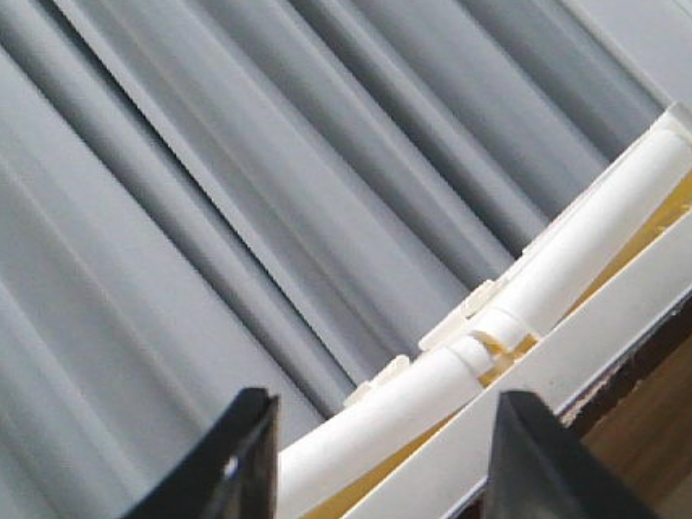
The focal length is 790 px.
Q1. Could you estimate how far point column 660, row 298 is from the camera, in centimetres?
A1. Point column 660, row 298 sits about 35.6 cm away.

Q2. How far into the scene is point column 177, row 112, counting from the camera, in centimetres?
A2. 93.6 cm or so.

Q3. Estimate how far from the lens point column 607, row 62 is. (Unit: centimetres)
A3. 103.1 cm or so.

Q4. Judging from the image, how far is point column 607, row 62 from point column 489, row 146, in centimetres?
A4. Close to 20.2 cm.

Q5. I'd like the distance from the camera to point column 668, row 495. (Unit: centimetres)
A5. The depth is 40.5 cm.

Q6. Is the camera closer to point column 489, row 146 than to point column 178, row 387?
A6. no

